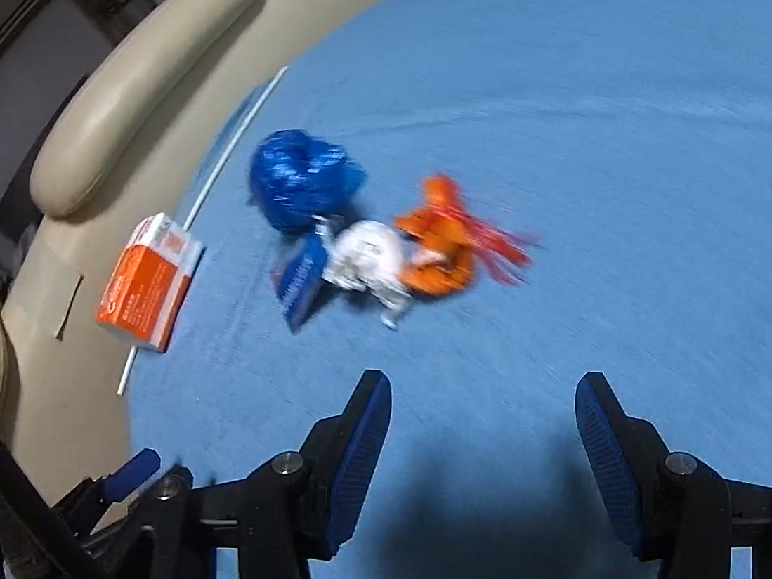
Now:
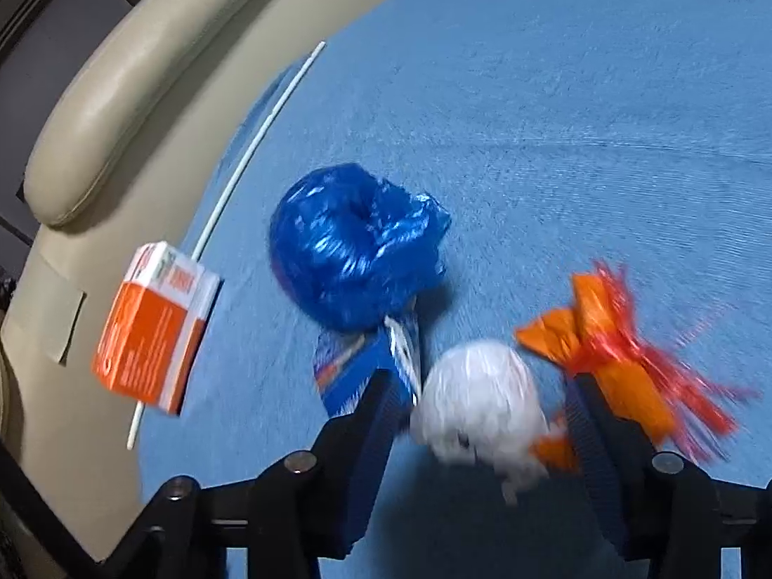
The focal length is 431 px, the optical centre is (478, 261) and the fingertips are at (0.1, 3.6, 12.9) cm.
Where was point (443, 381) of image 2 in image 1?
[344, 238]
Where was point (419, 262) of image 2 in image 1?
[337, 181]
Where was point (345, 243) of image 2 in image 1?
[293, 167]
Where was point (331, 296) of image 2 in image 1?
[282, 197]
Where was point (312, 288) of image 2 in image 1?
[271, 192]
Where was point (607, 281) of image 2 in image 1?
[446, 182]
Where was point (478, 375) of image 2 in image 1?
[363, 232]
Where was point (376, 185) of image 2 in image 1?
[313, 141]
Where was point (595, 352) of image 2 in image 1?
[431, 216]
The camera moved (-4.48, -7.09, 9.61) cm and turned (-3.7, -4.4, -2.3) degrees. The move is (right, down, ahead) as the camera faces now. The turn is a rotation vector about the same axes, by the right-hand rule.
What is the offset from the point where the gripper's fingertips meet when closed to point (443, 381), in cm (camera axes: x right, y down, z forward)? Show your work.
Match in image 1: (344, 238)
Lens distortion: small
With the camera's turn undone = (344, 238) rotated by (3.7, 4.4, 2.3) degrees = (380, 206)
Disparity in y = 206 - 381 = -175 px
Pixels from centre = 206 - 261 = -55 px
Depth = (focal length × move down - pixels from centre × move ahead) / disparity = (431 × (-7.09) - (-55) × 9.61) / (-175) = (-3055.79 - (-528.55)) / (-175) = -2527.24 / (-175) = 14.4 cm
Right of the camera = (x - centre x) × depth / focal length = (443 - 478) × 14.4 / 431 = -1.2 cm
Down from the camera = (y - centre y) × depth / focal length = (381 - 261) × 14.4 / 431 = 4.0 cm
Offset = (right, down, depth) - fingertips = (-1.2, 4.0, 14.4) - (0.1, 3.6, 12.9) = (-1.3, 0.4, 1.5) cm
Between the fingers? maybe
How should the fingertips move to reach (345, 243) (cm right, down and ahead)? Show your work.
Match in image 1: (293, 167)
Lens distortion: too large to triangulate
Depth by eye ≈ 13.5 cm
Right of the camera = (x - centre x) × depth / focal length = (345 - 478) × 13.5 / 431 = -4.2 cm
Down from the camera = (y - centre y) × depth / focal length = (243 - 261) × 13.5 / 431 = -0.6 cm
Offset = (right, down, depth) - fingertips = (-4.2, -0.6, 13.5) - (0.1, 3.6, 12.9) = (-4.3, -4.2, 0.6) cm
Between the fingers? no
